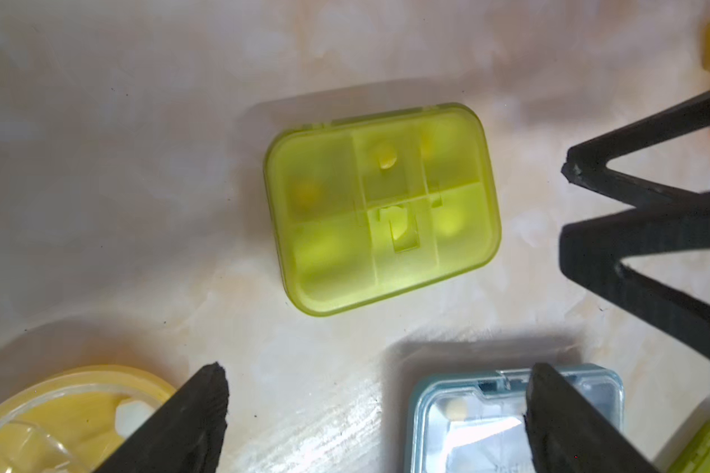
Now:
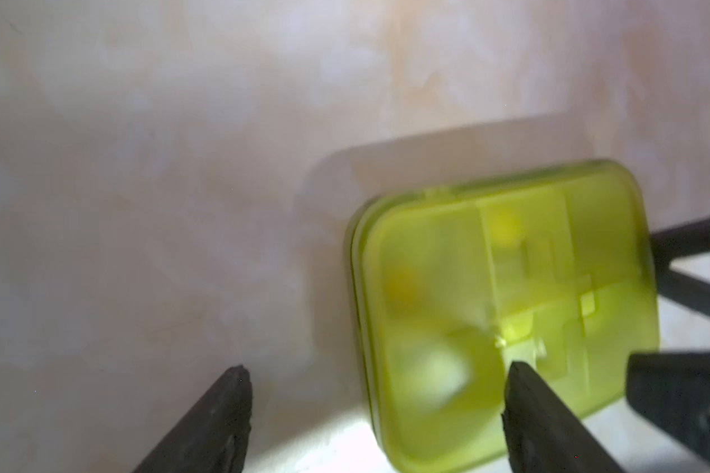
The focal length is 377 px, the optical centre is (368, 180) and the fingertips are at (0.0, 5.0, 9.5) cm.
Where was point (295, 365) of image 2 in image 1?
[232, 247]
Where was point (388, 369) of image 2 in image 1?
[291, 240]
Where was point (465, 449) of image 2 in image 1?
[348, 295]
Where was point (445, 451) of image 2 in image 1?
[334, 296]
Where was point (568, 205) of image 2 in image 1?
[421, 134]
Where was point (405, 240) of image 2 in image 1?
[299, 158]
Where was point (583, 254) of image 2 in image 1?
[432, 167]
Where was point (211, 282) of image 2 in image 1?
[172, 192]
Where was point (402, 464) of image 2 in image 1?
[303, 305]
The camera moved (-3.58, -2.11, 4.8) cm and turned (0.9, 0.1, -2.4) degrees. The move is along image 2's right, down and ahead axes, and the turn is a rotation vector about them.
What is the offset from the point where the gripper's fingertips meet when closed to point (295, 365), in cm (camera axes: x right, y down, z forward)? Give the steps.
Same point in image 1: (232, 247)
Lens distortion: small
Without the rotation = (232, 247) rotated by (-0.9, -0.1, 2.4) degrees = (228, 247)
Shift in y = 247 - 365 = -118 px
Pixels from centre = 247 - 180 = 67 px
Depth = (focal length × move down - pixels from centre × move ahead) / shift = (377 × (-2.11) - 67 × 4.8) / (-118) = (-795.47 - 321.6) / (-118) = -1117.07 / (-118) = 9.5 cm
Right of the camera ≈ -1.9 cm
Down from the camera ≈ 4.4 cm
Offset = (right, down, depth) - fingertips = (-1.9, 4.4, 9.5) - (0.0, 5.0, 9.5) = (-1.9, -0.6, 0.0) cm
Between the fingers? yes
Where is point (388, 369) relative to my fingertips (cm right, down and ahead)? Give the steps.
Same point in image 1: (291, 240)
Lens distortion: small
Without the rotation = (291, 240) rotated by (-0.9, -0.1, 2.4) degrees = (288, 243)
Shift in y = 243 - 369 = -126 px
Pixels from centre = 243 - 180 = 63 px
Depth = (focal length × move down - pixels from centre × move ahead) / shift = (377 × (-2.11) - 63 × 4.8) / (-126) = (-795.47 - 302.4) / (-126) = -1097.87 / (-126) = 8.7 cm
Right of the camera ≈ 0.5 cm
Down from the camera ≈ 4.1 cm
Offset = (right, down, depth) - fingertips = (0.5, 4.1, 8.7) - (0.0, 5.0, 9.5) = (0.5, -0.9, -0.8) cm
Between the fingers? maybe
